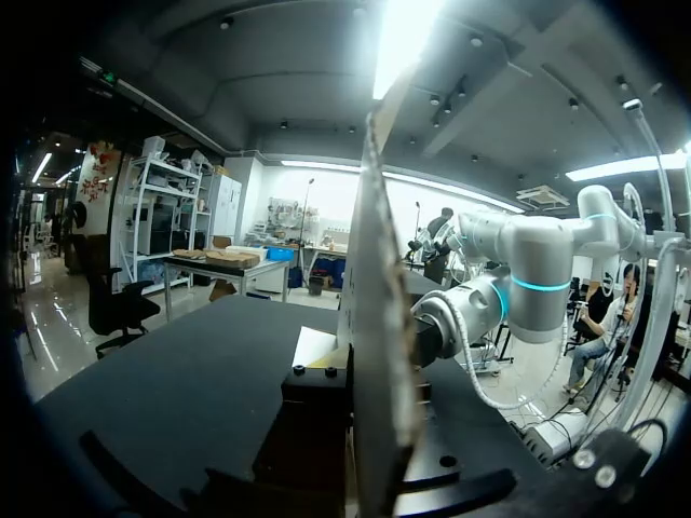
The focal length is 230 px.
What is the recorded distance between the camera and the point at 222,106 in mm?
2502

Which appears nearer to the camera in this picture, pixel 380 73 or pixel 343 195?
pixel 380 73

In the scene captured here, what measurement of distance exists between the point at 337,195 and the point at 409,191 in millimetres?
1624

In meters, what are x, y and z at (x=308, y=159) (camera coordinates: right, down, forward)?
(-0.948, -2.166, 4.130)

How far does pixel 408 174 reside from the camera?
173.96 inches

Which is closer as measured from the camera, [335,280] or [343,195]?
[335,280]

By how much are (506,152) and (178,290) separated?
20.396 feet

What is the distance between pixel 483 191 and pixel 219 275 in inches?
201.18

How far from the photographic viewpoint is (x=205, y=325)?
46.2 cm

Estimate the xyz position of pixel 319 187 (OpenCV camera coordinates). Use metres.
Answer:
(-0.786, -1.723, 4.655)

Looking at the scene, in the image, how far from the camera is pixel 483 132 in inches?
117.54

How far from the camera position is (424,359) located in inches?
10.94

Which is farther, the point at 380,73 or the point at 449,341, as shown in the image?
the point at 380,73

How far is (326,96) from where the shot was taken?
283.4cm

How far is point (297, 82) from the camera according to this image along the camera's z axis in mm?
2436

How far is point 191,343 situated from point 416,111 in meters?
3.978

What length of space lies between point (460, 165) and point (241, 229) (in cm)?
474.4

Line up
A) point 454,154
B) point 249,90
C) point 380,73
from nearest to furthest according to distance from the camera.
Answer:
1. point 380,73
2. point 249,90
3. point 454,154

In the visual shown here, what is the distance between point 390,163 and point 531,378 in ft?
13.879

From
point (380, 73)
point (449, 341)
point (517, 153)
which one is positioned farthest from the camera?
point (517, 153)

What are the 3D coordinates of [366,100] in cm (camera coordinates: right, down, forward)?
(17.4, -262.7, 288.7)

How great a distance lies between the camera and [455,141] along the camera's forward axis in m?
3.656

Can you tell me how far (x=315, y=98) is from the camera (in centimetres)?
289.1
